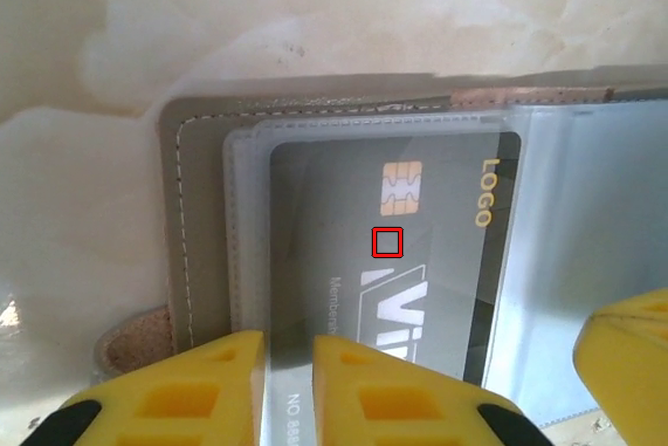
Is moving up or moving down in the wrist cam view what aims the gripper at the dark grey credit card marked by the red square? up
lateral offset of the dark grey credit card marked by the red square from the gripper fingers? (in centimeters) right 2.1cm
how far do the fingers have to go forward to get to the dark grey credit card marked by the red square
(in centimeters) approximately 1.5cm
